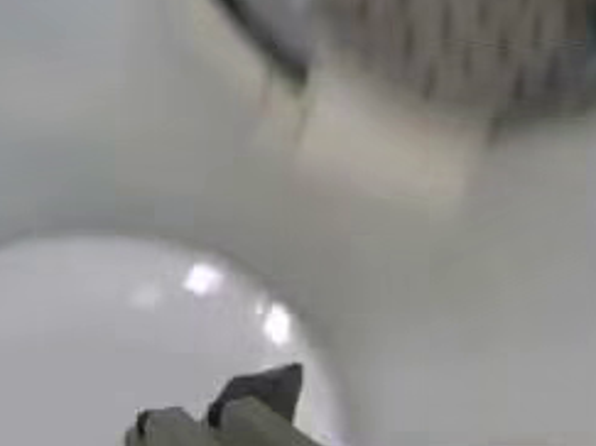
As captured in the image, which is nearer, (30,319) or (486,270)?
(30,319)

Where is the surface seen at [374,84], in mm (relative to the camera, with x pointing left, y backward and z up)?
(-33, -339, 59)

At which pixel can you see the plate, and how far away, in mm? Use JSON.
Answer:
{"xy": [13, 388], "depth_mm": 491}

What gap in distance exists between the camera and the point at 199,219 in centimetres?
52.2

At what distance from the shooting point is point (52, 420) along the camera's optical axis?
49.9 cm

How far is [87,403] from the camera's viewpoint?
503mm

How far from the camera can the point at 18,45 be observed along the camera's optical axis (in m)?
0.491

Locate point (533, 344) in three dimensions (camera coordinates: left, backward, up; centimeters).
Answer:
(-17.7, -59.2, -9.1)

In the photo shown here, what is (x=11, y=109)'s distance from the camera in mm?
492

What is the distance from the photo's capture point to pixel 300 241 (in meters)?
0.540

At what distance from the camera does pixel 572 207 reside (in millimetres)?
599

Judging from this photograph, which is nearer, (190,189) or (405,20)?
(405,20)

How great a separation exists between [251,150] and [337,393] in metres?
0.166

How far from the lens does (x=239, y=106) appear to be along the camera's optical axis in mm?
527

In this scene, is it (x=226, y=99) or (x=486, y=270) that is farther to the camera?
(x=486, y=270)

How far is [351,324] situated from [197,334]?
0.104 meters

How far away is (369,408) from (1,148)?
0.282 m

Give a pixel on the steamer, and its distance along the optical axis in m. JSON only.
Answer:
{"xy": [430, 8], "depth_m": 0.405}

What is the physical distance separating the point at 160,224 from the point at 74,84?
0.096 m
